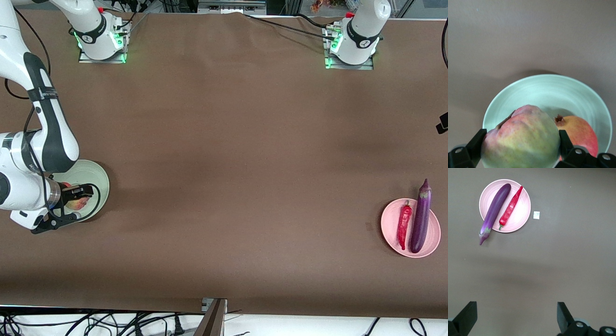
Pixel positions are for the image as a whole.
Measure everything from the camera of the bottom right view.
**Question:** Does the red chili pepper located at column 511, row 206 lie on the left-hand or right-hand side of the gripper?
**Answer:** left

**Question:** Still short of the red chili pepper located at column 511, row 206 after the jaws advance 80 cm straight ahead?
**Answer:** no

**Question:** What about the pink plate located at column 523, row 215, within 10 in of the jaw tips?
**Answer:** no

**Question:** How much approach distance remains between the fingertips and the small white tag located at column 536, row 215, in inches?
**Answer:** 15.8 in

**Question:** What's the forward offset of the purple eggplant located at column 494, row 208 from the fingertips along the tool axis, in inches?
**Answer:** 14.0 in

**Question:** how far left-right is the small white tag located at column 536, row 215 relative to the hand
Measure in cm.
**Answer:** 5.2 cm right

